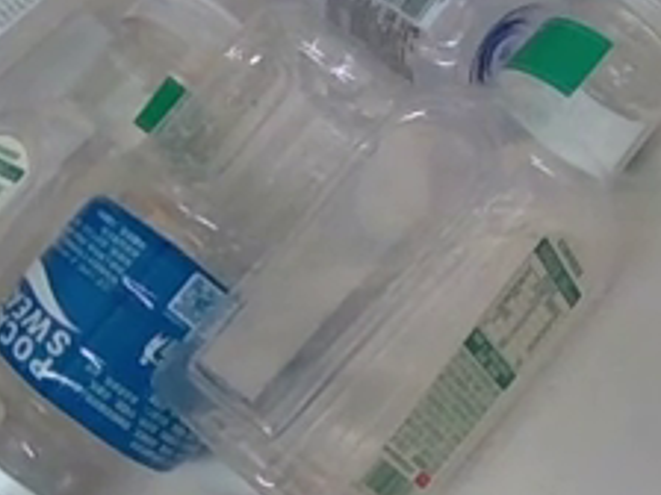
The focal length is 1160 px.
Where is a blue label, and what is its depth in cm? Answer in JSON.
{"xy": [113, 299], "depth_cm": 27.9}
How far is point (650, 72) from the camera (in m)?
0.29
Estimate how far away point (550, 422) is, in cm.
28.5
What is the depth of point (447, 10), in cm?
30.5
